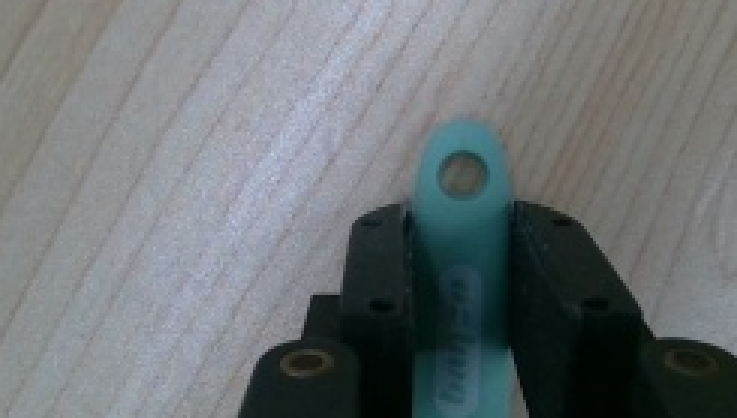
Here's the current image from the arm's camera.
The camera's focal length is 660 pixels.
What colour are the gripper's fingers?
Black.
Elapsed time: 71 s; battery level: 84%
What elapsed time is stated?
71 s.
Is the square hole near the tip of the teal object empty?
The hole is round, not square.
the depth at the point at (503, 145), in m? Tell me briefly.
About 0.109 m from the camera.
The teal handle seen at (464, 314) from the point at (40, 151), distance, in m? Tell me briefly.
Straight line: 0.077 m.
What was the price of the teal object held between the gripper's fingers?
The price cannot be determined from the photo.
